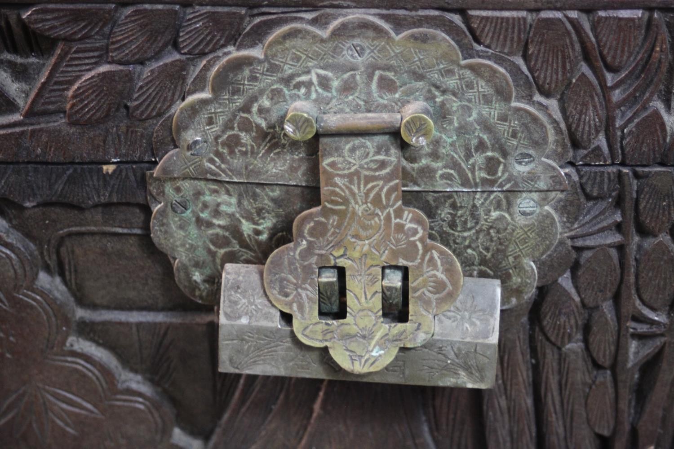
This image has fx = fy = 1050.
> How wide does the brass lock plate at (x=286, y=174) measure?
about 4.6 in
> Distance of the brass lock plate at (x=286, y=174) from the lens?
about 12.1 in
